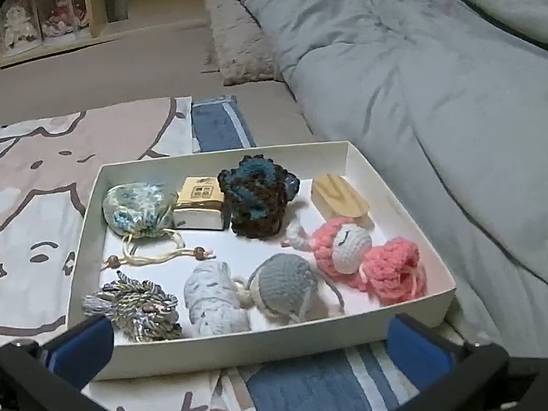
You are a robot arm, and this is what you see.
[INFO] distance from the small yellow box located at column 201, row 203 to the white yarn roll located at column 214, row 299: 6 inches
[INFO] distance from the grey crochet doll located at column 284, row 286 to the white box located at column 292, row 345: 2 inches
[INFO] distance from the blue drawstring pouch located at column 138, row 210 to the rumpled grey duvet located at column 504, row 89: 17 inches
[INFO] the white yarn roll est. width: 2 inches
